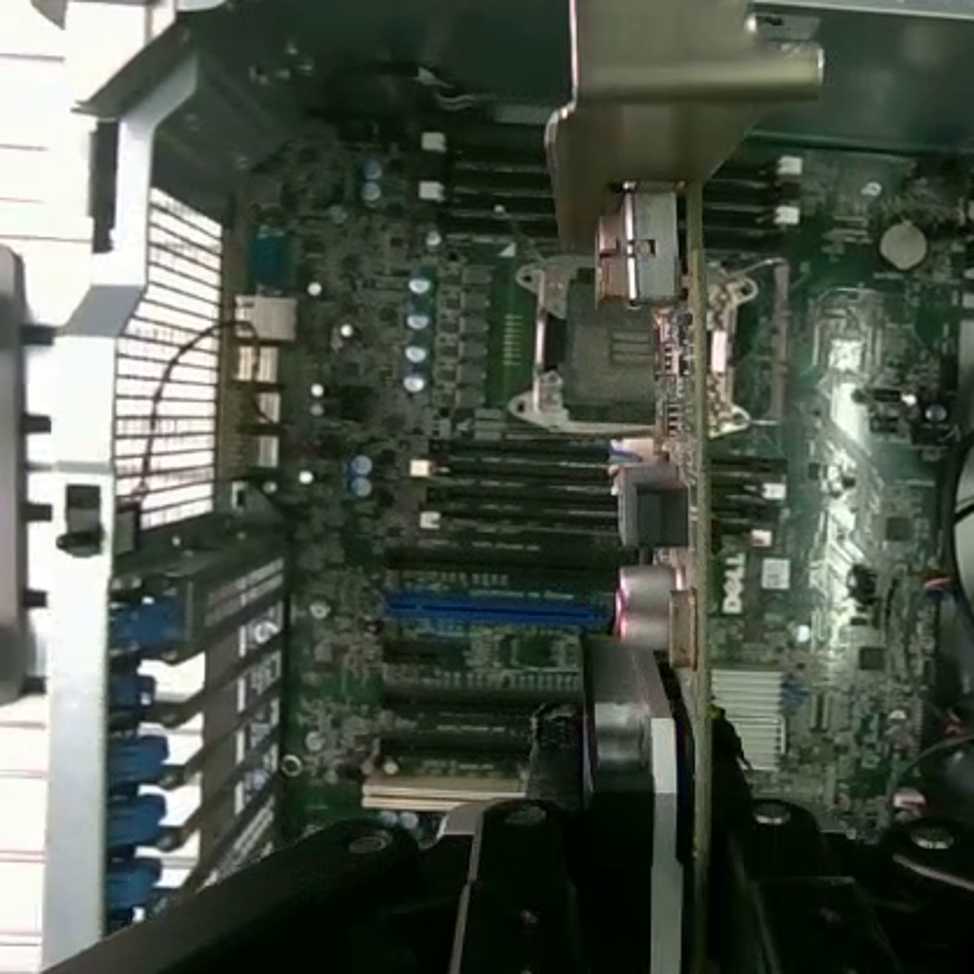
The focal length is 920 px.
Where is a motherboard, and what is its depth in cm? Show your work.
Pixel: (463, 389)
Edge pixels: (260, 481), (936, 478)
Size in pixels = sqrt((936 - 260)**2 + (481 - 478)**2) = 676 px
Physical size ~ 29.3 cm
Depth = focal length * physical size / size in pixels = 920 * 29.3 / 676 = 39.9 cm
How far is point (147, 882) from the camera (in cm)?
28.3
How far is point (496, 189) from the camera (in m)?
0.39
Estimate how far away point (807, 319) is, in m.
0.40
